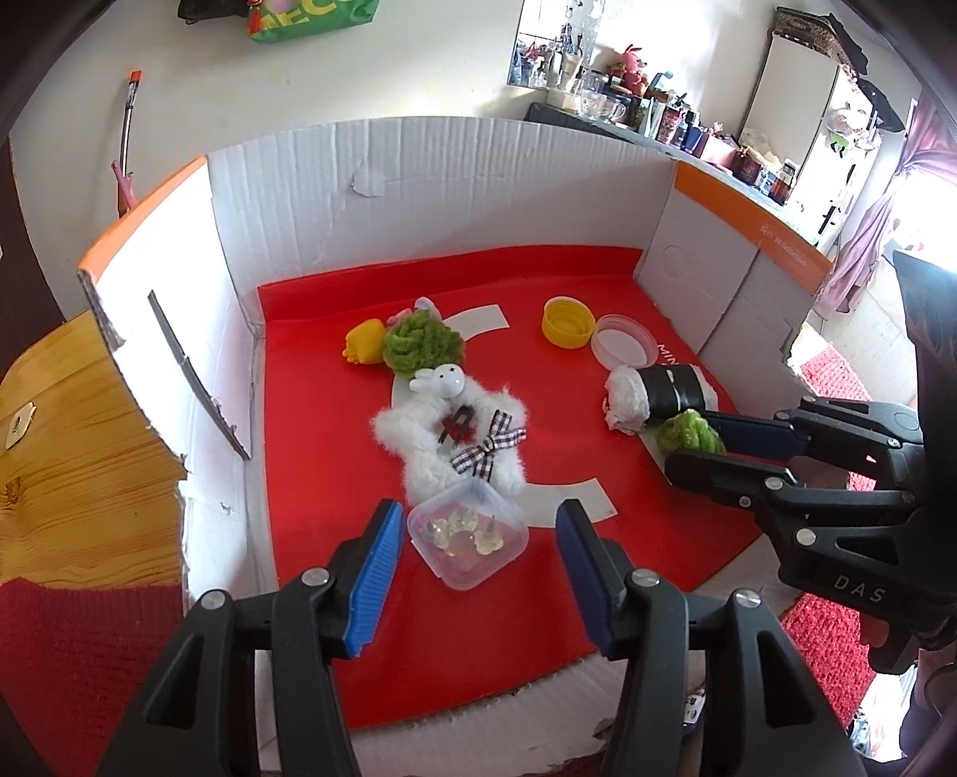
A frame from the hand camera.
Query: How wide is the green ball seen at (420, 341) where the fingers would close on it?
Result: 4 cm wide.
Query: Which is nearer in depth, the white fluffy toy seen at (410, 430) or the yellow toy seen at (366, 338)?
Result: The white fluffy toy is closer.
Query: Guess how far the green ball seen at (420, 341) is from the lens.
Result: 16 cm from the camera.
